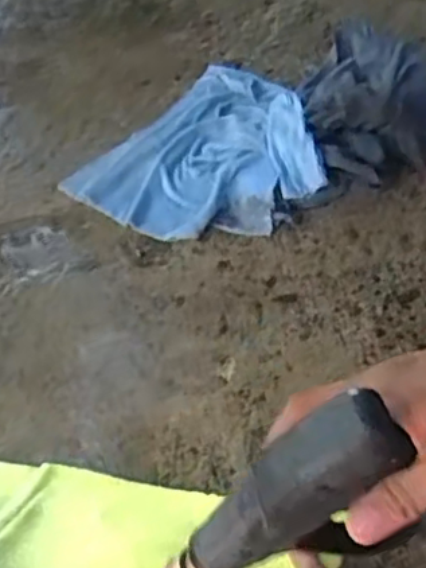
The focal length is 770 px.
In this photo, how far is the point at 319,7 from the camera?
1.169 metres

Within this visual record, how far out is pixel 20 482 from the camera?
701 millimetres

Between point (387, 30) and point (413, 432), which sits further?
point (387, 30)

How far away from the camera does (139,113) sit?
3.459 ft

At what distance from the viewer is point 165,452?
701mm

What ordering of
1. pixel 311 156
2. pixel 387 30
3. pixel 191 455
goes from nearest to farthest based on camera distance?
pixel 191 455 → pixel 311 156 → pixel 387 30

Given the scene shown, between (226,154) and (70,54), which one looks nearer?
(226,154)

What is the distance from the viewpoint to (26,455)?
72.3 centimetres

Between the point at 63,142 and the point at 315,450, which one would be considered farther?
the point at 63,142

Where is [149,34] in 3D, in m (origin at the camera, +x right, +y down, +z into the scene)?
(-0.092, -0.380, 1.200)

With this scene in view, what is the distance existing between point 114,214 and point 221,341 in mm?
236

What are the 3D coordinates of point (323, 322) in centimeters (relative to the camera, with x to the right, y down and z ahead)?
(11.2, 3.8, 76.8)

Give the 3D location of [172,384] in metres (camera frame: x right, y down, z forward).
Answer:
(-0.036, 0.096, 0.750)

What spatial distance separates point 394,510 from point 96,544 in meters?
0.382

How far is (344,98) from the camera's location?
0.881 meters

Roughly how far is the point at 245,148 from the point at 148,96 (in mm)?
232

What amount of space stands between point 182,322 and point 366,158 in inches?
11.27

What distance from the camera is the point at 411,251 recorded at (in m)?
0.810

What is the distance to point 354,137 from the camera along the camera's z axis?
0.873 m

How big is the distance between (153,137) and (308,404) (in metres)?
0.704

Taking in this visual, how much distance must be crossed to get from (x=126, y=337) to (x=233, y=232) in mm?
173

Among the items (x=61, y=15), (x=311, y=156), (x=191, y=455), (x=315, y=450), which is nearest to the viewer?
(x=315, y=450)

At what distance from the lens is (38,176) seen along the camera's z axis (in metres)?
0.987
